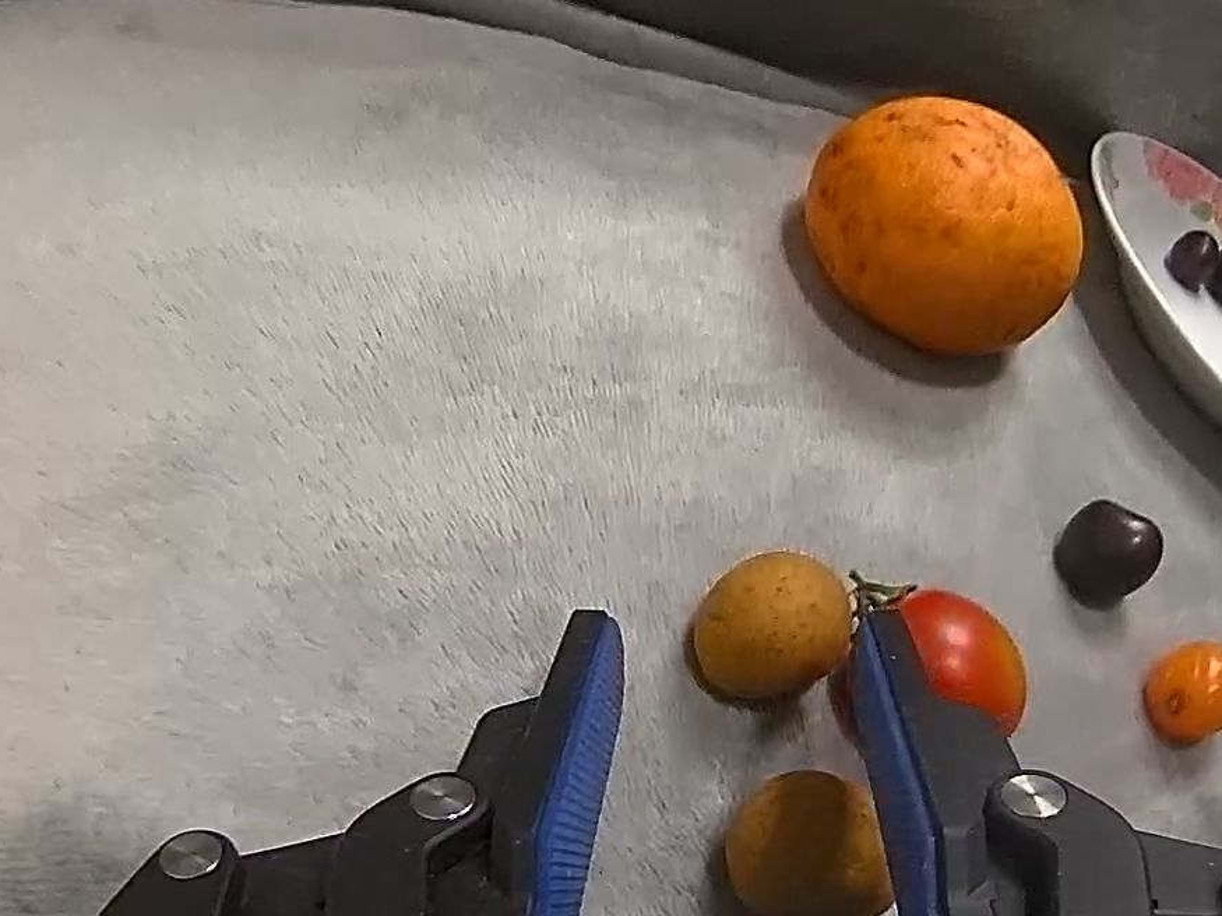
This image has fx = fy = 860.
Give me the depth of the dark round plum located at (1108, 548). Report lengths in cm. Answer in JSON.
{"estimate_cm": 18.7}
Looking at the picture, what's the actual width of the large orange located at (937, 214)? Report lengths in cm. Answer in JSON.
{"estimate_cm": 7.0}
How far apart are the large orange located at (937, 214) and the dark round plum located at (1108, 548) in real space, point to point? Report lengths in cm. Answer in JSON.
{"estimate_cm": 8.7}
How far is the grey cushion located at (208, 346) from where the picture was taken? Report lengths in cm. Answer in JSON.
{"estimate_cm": 13.9}
